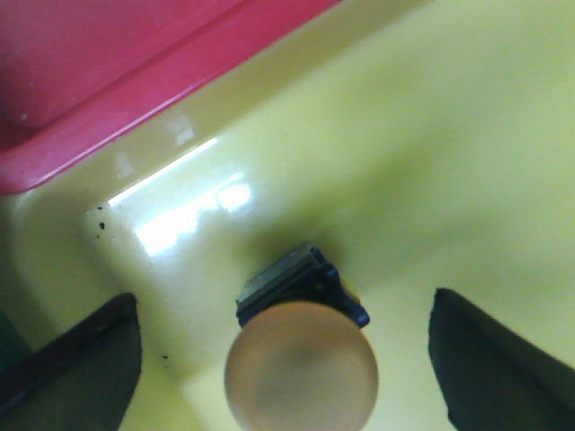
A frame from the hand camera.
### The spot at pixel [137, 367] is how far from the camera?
11.1 centimeters

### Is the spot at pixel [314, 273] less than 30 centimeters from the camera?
yes

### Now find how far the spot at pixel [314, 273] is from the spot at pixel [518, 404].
8.3 centimeters

